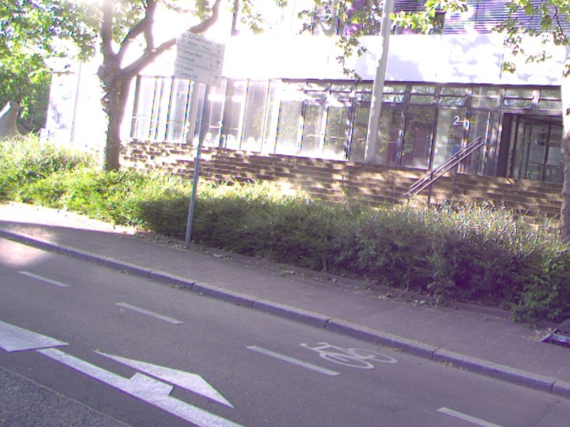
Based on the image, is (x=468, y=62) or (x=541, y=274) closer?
(x=541, y=274)

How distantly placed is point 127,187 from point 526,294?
8.77 m

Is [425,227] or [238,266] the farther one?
[238,266]

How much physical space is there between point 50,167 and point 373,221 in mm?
9173

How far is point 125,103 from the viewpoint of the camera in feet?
48.9

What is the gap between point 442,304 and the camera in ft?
28.3

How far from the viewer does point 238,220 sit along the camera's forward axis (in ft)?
38.6

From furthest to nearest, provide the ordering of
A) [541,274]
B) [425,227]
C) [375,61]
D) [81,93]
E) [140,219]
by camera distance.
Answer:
[81,93] > [375,61] > [140,219] > [425,227] > [541,274]

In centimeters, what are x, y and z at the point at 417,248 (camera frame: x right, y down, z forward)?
(188, 48, 911)

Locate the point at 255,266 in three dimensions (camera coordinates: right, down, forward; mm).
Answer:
(-433, 821, 10707)

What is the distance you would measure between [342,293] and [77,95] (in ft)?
78.8

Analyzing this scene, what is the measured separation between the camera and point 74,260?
1041 centimetres

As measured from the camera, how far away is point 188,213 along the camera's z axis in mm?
12453

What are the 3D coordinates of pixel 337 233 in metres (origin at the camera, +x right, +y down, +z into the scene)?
(0.86, 0.30, 10.52)

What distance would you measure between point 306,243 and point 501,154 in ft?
44.9

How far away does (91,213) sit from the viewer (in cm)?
1386

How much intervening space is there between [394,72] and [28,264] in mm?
17520

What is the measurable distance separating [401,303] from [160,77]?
26640mm

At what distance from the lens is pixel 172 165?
23272 millimetres

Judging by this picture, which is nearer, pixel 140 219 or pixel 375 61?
pixel 140 219

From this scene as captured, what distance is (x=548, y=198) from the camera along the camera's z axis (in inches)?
619

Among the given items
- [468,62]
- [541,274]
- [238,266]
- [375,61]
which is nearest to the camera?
[541,274]

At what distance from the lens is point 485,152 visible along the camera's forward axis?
21.9 metres
